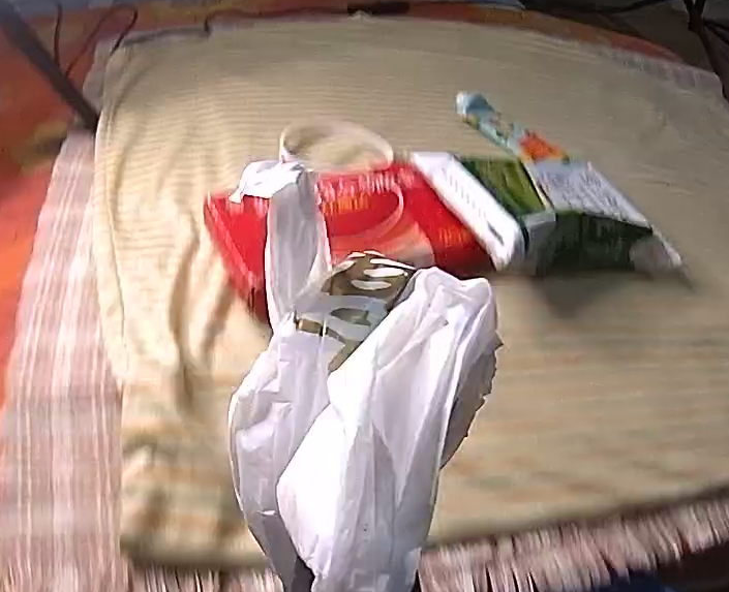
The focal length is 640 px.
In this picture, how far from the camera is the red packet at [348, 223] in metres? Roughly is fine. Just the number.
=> 0.33
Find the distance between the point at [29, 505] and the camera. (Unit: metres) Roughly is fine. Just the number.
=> 0.23
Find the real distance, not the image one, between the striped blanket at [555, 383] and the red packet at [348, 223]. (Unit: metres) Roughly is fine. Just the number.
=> 0.13
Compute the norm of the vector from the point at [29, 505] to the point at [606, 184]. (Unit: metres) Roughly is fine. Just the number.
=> 0.36
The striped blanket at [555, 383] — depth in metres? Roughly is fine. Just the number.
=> 0.30
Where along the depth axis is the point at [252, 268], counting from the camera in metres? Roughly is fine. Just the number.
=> 0.29
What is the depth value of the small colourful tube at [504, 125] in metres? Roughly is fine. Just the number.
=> 0.45
